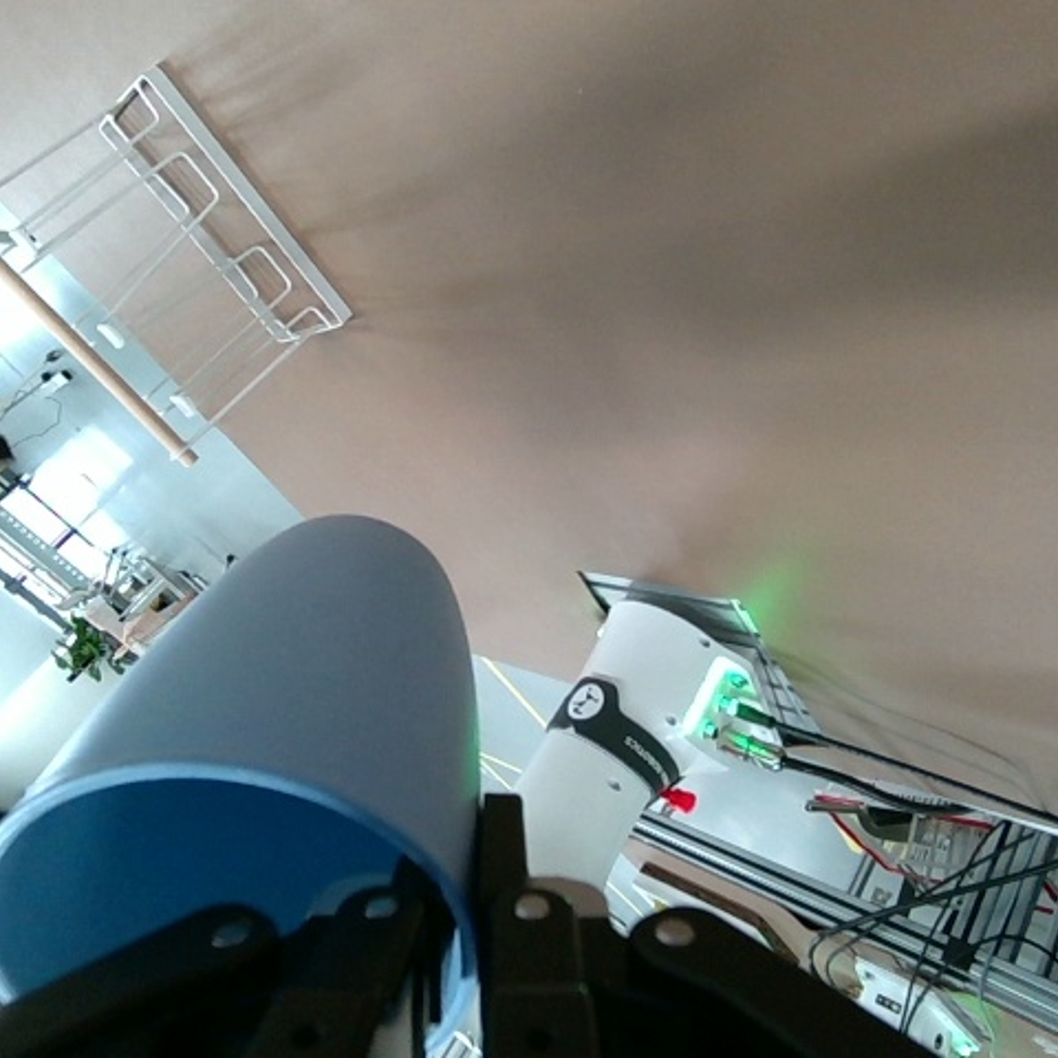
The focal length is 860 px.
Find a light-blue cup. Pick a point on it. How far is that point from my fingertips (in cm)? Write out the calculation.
Where the fingertips would meet: at (478, 843), depth ≈ 16.4 cm
Light-blue cup: at (287, 748), depth ≈ 12.1 cm
Ahead = object depth − fingertip depth = 12.1 − 16.4 = -4.3 cm
Right of the fingertips ≈ -2.4 cm
Down from the fingertips ≈ -2.9 cm
Total distance = √(ahead² + right² + down²) = √((-4.3)² + (-2.4)² + (-2.9)²) = 5.7 cm
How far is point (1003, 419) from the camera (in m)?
0.422
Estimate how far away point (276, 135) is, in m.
0.594
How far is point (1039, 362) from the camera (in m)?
0.388
